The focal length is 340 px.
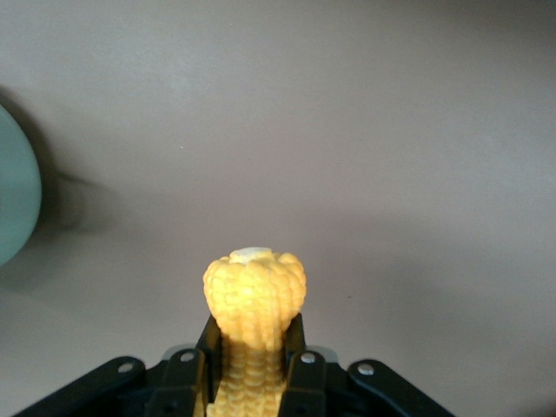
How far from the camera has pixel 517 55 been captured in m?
0.36

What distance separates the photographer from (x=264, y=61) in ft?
1.22

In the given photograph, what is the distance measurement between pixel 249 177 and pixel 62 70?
249 millimetres

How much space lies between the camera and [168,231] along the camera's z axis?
1.379 ft

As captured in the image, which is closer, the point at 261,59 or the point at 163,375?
the point at 163,375

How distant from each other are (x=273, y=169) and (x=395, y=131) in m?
0.15

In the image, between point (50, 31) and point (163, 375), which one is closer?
point (163, 375)

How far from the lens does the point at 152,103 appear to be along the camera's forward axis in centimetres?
38.9

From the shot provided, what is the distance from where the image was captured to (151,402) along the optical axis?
8.9 centimetres

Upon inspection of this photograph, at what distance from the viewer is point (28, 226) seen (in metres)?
0.40

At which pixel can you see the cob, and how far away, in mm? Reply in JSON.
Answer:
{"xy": [254, 300], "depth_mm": 134}

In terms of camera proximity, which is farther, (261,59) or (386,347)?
(386,347)

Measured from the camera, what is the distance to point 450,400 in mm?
449

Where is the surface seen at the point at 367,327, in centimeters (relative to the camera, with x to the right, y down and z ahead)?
(11.3, 15.2, 43.2)

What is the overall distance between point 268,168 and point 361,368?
30.8cm

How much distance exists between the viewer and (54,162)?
1.343 feet

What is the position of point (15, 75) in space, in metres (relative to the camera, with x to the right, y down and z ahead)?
(-0.310, -0.158, 0.390)

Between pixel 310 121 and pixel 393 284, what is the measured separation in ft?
0.74
